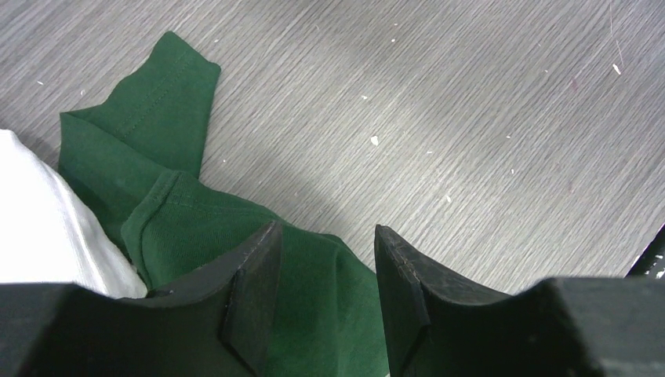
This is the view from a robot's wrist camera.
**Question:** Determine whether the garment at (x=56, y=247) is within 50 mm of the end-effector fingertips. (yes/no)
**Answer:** No

